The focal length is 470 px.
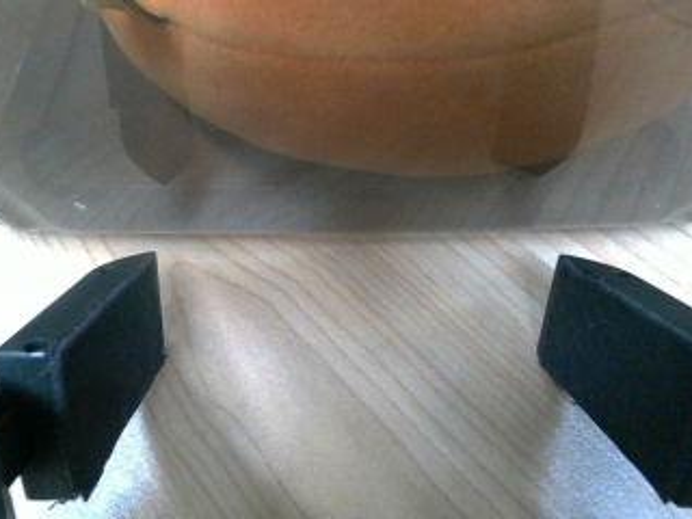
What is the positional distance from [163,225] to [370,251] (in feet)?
0.156

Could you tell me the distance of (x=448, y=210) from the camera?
9.6 centimetres

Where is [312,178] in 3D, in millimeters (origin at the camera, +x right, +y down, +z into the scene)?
(-6, -15, 85)

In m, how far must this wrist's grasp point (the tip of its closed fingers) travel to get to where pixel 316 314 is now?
0.011

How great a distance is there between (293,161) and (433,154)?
2.4 centimetres

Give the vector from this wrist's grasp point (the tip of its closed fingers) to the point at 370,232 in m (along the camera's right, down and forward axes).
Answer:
(0.007, -0.013, 0.002)

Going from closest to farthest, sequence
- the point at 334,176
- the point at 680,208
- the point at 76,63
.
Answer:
the point at 76,63 → the point at 334,176 → the point at 680,208

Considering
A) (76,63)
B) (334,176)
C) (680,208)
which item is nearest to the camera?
(76,63)

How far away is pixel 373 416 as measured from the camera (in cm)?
9.6

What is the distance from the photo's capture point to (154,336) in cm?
8.5

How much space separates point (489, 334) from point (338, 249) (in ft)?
0.127

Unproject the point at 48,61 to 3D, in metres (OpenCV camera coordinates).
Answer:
(-0.041, -0.027, 0.061)

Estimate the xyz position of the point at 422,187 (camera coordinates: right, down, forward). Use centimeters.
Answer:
(1.4, -1.3, 8.8)

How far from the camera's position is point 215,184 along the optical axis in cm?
8.5

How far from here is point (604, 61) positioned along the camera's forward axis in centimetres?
7.0

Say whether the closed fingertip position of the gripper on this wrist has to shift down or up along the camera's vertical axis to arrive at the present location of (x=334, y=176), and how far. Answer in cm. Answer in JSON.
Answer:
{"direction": "up", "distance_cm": 2.1}

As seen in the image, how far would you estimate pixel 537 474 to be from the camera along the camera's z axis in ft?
0.306

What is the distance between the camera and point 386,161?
0.266ft

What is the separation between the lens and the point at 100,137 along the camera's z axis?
7.4 cm

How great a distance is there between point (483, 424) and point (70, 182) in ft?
0.304

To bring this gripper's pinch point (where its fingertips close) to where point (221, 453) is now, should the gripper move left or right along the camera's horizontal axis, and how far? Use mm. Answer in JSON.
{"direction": "left", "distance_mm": 23}

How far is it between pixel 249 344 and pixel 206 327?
1.1 centimetres

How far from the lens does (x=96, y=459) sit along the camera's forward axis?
0.214 ft

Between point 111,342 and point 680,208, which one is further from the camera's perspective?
point 680,208

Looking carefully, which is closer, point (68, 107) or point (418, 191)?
point (68, 107)

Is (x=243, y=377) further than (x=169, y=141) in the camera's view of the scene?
Yes
